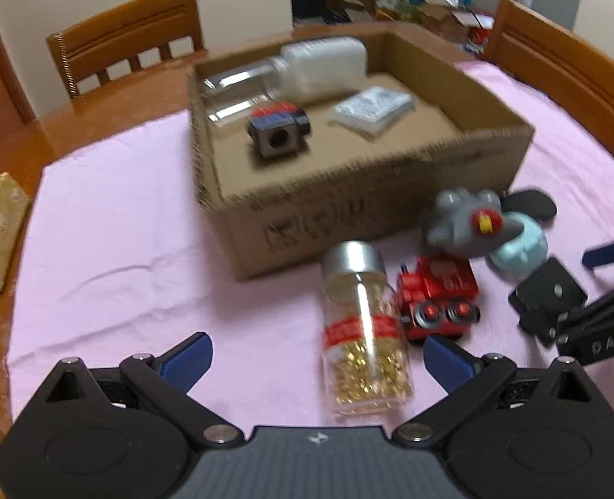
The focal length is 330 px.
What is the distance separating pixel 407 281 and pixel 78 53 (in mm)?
860

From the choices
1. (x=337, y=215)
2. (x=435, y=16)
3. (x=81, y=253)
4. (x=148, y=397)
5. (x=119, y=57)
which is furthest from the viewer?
(x=435, y=16)

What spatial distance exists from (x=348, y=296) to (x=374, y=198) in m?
0.066

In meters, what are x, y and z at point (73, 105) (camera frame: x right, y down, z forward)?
(-0.430, -0.266, 0.452)

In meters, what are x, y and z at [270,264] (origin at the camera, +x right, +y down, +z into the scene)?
(-0.024, 0.010, 0.219)

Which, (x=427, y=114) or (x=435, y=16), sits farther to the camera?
(x=435, y=16)

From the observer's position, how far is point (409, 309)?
18.5 centimetres

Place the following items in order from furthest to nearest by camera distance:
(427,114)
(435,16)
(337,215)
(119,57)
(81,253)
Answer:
(435,16) > (119,57) > (427,114) > (81,253) > (337,215)

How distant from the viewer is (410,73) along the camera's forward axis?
0.344m

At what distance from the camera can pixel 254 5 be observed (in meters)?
1.594

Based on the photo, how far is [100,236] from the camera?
259 mm

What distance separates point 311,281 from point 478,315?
0.113 metres

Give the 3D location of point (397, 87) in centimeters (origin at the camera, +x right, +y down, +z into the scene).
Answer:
(11.0, -20.1, 36.3)

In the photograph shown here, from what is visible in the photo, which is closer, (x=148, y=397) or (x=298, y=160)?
(x=148, y=397)

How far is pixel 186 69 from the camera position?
46.3 centimetres

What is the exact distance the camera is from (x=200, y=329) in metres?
0.207

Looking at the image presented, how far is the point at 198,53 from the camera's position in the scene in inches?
20.01

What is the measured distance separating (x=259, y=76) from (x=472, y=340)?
312 millimetres

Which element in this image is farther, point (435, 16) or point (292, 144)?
point (435, 16)

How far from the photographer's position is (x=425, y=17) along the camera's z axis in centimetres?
249.7

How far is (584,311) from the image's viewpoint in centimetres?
13.3

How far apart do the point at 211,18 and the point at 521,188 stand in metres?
2.016

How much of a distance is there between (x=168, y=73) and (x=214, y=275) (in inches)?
16.72
